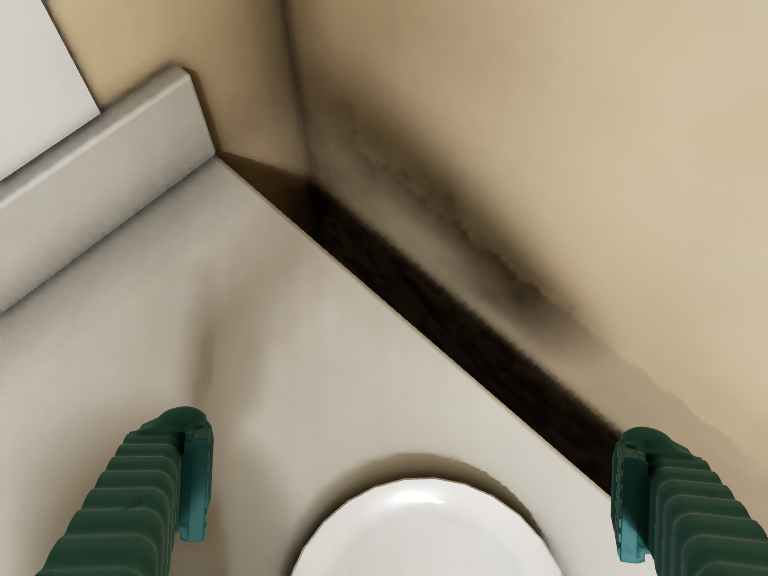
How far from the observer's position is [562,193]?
13.91 inches

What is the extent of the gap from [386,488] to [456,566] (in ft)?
0.159

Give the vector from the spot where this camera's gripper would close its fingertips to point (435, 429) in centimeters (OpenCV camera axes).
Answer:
(1.6, -0.4, 7.4)

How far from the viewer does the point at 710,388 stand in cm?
37.3

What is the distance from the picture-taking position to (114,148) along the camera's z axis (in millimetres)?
379

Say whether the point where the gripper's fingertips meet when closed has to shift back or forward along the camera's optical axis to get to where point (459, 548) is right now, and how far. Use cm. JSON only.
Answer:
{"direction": "forward", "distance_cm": 4.2}

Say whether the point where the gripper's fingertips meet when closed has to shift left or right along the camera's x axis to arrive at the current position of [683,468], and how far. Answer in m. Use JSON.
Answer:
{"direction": "right", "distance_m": 0.097}

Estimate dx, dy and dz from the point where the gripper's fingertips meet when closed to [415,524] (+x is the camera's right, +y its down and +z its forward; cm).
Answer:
(0.4, 3.7, 4.7)

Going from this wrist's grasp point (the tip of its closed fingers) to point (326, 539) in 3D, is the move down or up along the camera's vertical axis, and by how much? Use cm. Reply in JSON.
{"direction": "down", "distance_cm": 4.1}

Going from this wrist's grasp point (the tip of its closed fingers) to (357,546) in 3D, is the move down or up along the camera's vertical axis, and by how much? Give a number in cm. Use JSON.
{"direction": "down", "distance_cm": 4.6}

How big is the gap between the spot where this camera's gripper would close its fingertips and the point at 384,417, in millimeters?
78

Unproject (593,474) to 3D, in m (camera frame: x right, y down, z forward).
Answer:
(0.170, 0.151, 0.570)

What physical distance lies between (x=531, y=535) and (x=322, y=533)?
3.86 inches

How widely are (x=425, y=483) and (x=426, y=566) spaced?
3.8cm

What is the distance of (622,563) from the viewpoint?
336 millimetres

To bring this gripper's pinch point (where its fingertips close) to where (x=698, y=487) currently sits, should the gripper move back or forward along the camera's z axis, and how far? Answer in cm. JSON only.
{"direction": "back", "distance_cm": 7.1}

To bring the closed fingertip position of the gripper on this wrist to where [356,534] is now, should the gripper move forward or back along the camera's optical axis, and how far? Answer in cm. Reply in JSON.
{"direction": "forward", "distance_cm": 4.3}

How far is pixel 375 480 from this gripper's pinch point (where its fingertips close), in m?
0.066

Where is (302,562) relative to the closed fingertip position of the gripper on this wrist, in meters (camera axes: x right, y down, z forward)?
(-0.049, 0.049, 0.031)

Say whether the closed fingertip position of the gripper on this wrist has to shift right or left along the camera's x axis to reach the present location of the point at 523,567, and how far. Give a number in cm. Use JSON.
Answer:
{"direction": "right", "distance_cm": 5.4}
